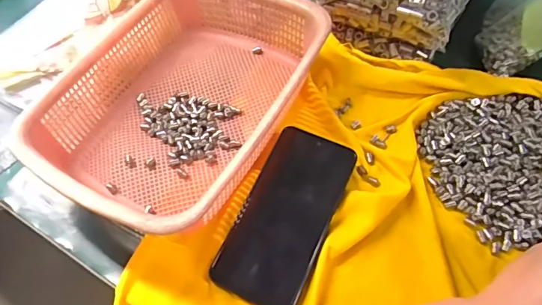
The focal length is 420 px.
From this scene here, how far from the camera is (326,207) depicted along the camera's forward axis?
38.5 cm

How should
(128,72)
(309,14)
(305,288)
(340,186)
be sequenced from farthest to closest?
1. (128,72)
2. (309,14)
3. (340,186)
4. (305,288)

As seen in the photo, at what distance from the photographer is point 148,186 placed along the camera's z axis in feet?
1.35

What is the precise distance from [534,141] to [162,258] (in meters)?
0.37

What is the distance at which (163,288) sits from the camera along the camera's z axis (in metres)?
0.36

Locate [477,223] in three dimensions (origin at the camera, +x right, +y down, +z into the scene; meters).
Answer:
(0.184, 0.063, 0.386)

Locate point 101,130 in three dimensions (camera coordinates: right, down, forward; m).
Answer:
(-0.187, -0.024, 0.460)

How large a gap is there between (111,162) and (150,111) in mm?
76

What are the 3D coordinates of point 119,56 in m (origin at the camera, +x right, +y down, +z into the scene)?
(-0.169, -0.107, 0.464)

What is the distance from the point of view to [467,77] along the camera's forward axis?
45.7 cm

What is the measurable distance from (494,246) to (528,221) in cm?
3.6

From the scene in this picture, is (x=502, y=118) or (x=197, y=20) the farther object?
(x=197, y=20)

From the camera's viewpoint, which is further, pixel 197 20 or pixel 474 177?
pixel 197 20

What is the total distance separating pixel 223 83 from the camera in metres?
0.49

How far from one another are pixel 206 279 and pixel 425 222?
19.9cm

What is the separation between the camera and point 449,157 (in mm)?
419

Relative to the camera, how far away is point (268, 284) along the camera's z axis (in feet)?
1.18

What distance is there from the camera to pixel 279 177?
1.314 ft

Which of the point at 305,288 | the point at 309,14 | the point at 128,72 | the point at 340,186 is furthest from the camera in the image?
the point at 128,72

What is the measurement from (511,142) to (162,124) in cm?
35.7

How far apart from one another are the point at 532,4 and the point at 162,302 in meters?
0.46

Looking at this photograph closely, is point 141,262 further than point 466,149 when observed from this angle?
No

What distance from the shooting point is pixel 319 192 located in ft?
1.28
